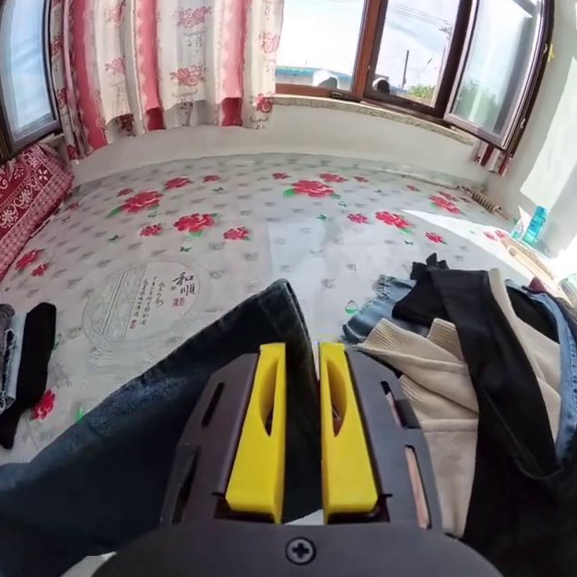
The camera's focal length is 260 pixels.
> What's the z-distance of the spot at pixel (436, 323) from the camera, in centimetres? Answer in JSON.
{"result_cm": 69.7}
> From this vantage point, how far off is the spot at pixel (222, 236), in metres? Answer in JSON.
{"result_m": 1.231}
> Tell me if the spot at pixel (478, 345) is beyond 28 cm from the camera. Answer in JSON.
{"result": true}
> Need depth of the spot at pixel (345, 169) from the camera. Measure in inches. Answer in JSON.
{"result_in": 85.5}
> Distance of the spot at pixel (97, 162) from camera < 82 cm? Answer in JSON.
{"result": false}
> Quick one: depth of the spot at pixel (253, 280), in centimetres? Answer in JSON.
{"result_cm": 100.1}
